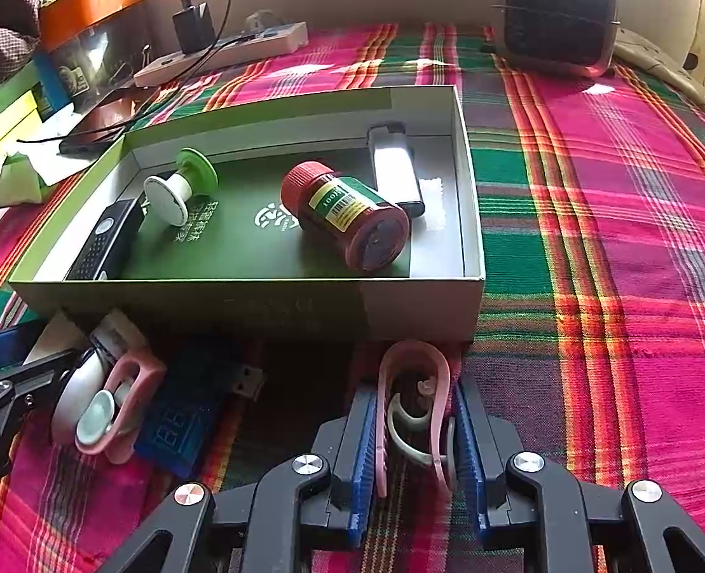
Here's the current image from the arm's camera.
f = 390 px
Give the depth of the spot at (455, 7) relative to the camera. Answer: approx. 43.9cm
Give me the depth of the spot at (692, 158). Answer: approx. 19.6cm
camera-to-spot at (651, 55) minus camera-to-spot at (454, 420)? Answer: approx. 21.4cm
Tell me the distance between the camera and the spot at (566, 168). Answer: approx. 19.8cm
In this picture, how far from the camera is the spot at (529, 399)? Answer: approx. 11.9cm
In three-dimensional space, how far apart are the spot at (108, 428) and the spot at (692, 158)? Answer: approx. 37.8cm
